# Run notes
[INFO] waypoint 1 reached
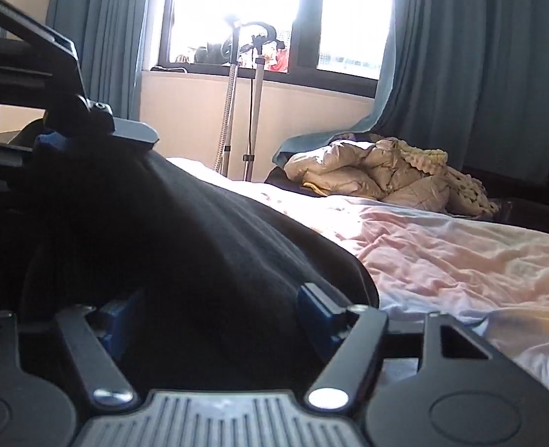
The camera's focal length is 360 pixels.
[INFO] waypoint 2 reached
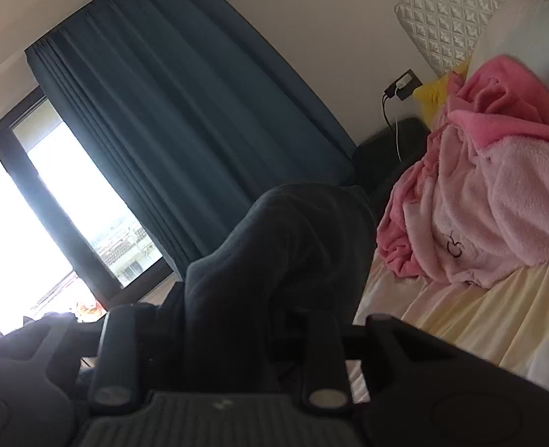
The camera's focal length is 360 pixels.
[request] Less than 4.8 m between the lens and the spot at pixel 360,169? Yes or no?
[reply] Yes.
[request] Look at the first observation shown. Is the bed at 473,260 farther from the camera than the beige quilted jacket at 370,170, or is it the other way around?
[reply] The beige quilted jacket.
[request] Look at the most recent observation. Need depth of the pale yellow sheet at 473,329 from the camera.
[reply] 0.42 m.
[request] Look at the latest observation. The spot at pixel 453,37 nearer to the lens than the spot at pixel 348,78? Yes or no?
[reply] Yes.
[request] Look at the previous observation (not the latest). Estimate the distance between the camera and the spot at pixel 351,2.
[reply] 1.66 m.
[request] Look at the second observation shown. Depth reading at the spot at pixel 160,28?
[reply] 1.80 m.
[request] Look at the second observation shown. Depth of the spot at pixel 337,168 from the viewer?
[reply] 2.00 m.
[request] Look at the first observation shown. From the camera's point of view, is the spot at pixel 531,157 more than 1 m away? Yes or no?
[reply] Yes.
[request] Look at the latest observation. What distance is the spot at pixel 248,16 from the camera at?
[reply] 1.85 m.
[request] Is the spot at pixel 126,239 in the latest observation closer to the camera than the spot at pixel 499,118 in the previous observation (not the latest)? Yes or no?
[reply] No.
